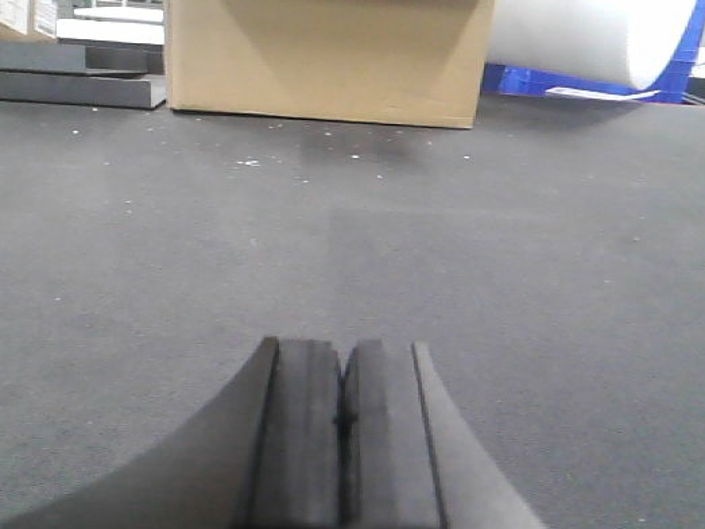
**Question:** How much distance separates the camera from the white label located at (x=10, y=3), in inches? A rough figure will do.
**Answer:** about 37 inches

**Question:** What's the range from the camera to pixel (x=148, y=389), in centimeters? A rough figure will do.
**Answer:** about 34 centimeters

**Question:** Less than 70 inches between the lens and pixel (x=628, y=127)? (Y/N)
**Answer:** Y

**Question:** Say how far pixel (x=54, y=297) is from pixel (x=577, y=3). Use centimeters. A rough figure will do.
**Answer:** about 93 centimeters

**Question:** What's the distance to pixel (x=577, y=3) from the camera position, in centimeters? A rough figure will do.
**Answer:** about 105 centimeters

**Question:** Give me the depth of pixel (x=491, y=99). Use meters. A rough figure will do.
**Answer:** about 1.24 meters

